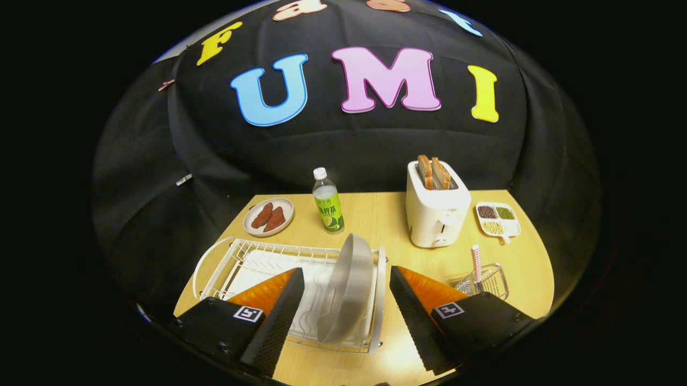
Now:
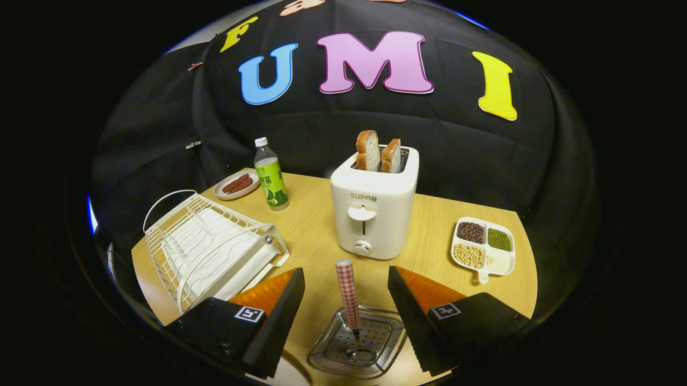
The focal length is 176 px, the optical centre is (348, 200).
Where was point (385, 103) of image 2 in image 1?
[402, 119]
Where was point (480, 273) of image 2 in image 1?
[503, 237]
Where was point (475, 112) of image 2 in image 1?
[469, 120]
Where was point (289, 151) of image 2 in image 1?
[309, 171]
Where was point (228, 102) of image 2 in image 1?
[218, 124]
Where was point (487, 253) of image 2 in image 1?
[502, 224]
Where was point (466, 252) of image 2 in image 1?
[490, 226]
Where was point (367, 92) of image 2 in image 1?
[387, 110]
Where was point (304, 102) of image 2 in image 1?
[322, 121]
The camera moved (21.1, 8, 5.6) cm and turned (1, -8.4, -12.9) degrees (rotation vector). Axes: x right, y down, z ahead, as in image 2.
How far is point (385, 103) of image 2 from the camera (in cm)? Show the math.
Match in image 1: (402, 119)
Lens distortion: too large to triangulate
Depth ≈ 42.8 cm
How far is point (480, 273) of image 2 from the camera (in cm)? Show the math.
Match in image 1: (503, 237)
Lens distortion: too large to triangulate
Depth ≈ 20.8 cm
